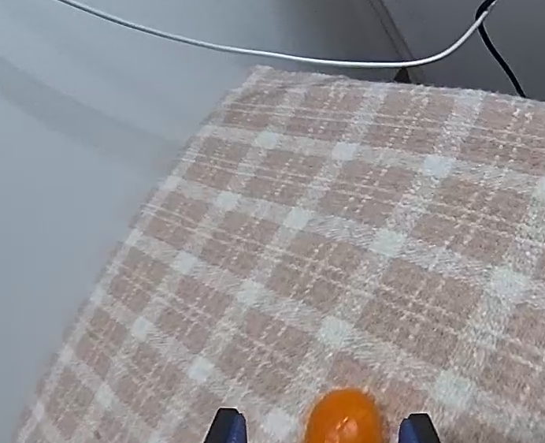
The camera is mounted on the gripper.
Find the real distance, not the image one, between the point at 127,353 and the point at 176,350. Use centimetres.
3.5 cm

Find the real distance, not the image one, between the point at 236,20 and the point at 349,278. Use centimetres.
21.7 cm

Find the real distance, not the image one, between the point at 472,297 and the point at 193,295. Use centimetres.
12.5 cm

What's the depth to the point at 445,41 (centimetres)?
37.7 cm

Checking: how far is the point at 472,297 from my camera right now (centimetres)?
14.3 cm

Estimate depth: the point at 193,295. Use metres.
0.218 m

